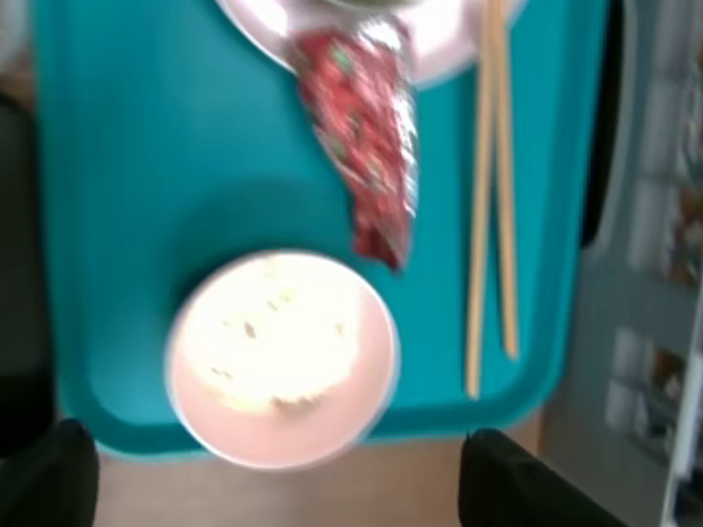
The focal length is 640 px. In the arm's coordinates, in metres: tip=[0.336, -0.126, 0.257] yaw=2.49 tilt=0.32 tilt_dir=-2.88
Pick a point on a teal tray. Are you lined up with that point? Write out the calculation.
Teal tray: at (190, 177)
Going straight down, the gripper lands at: (184, 191)
Gap right in the image ≈ 0.003 m
Gap up in the image ≈ 0.009 m
Image right, in the arm's axes = (cos(yaw), sin(yaw)) = (cos(2.49), sin(2.49)) = (-0.795, 0.606)
Image up, in the arm's axes = (-sin(yaw), cos(yaw)) = (-0.606, -0.795)
Move = gap right * image right + gap up * image up = 0.003 * (-0.795, 0.606) + 0.009 * (-0.606, -0.795) = (-0.008, -0.005) m
New position = tip + move = (0.336, -0.126) + (-0.008, -0.005) = (0.328, -0.131) m
Distance to move = sqrt((-0.008)^2 + (-0.005)^2) = 0.009 m
Lined up (within 0.02 m)? 0.009 < 0.02, so yes
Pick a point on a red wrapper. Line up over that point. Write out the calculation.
Red wrapper: at (355, 58)
Going straight down, the gripper lands at: (184, 191)
Gap right in the image ≈ 0.080 m
Gap up in the image ≈ 0.071 m
Image right, in the arm's axes = (cos(yaw), sin(yaw)) = (cos(2.49), sin(2.49)) = (-0.795, 0.606)
Image up, in the arm's axes = (-sin(yaw), cos(yaw)) = (-0.606, -0.795)
Move = gap right * image right + gap up * image up = 0.080 * (-0.795, 0.606) + 0.071 * (-0.606, -0.795) = (-0.107, -0.008) m
New position = tip + move = (0.336, -0.126) + (-0.107, -0.008) = (0.229, -0.134) m
Distance to move = sqrt((-0.107)^2 + (-0.008)^2) = 0.107 m
Lined up to begin with (within 0.02 m)? 0.107 >= 0.02, so no
